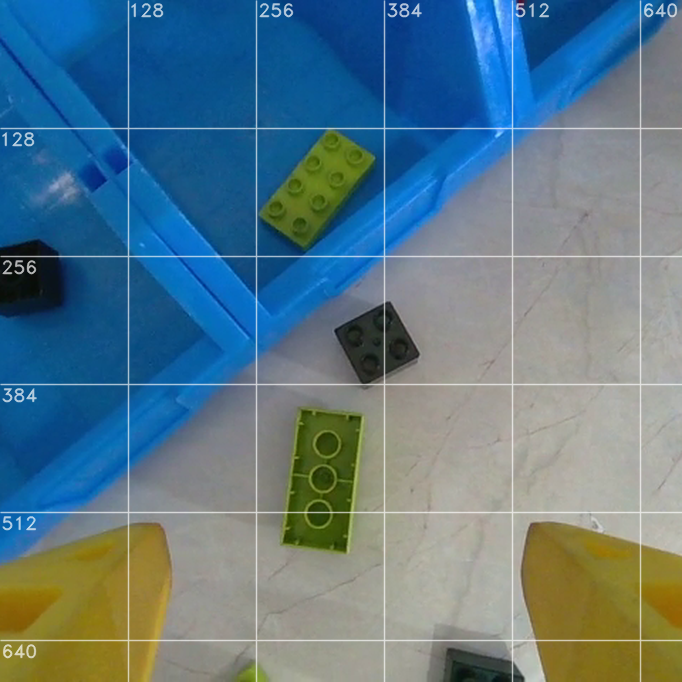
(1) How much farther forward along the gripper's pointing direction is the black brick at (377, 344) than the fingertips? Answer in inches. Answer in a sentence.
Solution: The axial distance from the jaws to the black brick at (377, 344) is 6.9 inches.
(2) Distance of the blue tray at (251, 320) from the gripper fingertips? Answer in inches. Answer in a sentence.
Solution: The distance from the fingertips to the blue tray at (251, 320) is 6.0 inches.
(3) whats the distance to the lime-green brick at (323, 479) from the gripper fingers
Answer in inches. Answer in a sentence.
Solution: The Euclidean distance from the gripper fingertips to the lime-green brick at (323, 479) is 6.7 inches.
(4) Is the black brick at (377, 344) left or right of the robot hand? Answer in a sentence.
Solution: To bring the tool in line with the black brick at (377, 344), nudge it right.
